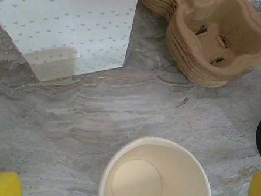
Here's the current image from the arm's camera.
For the takeout coffee cup seen at (x=155, y=192) and the paper bag seen at (x=64, y=11), which is farther from the camera?
takeout coffee cup
Which of the two, the point at (x=170, y=186) or the point at (x=194, y=113), is further from the camera?
point at (x=194, y=113)
Where along the depth axis is the point at (x=40, y=52), counting from the camera (mm)? Leave out the unit.
231
Which has the larger depth value, the point at (x=34, y=34) or the point at (x=77, y=129)?
point at (x=77, y=129)
In three-dimensional space, how far apart are the paper bag seen at (x=64, y=11) and the takeout coffee cup seen at (x=155, y=192) (mm)? Leave out the unit.
221
the depth at the point at (x=252, y=27) (mm)? Leave out the unit.
269
